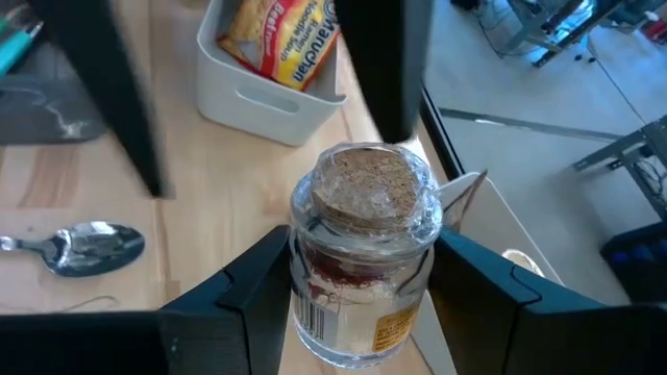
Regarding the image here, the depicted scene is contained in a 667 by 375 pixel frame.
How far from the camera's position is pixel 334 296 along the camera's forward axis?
0.084 meters

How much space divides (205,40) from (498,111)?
255.0 centimetres

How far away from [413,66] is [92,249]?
24.0 centimetres

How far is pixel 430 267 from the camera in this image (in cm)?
9.4

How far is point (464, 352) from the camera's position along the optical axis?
8.7 centimetres

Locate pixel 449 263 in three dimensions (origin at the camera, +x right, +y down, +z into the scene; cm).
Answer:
(3.2, 2.1, 9.1)

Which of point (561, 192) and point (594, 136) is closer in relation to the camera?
point (561, 192)

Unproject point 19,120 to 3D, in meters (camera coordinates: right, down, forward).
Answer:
(-0.221, -0.046, 0.238)

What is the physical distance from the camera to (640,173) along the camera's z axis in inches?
98.50

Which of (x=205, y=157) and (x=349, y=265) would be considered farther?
(x=205, y=157)

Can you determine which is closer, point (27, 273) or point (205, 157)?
point (27, 273)

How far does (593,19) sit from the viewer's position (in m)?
2.629

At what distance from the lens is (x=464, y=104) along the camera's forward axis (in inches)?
89.69

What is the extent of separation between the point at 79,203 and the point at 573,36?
11.858ft

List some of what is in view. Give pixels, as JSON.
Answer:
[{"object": "small glass spice jar", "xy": [363, 259]}]

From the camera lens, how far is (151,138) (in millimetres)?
62

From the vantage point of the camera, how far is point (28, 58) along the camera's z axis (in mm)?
280

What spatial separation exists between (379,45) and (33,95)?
0.272 m
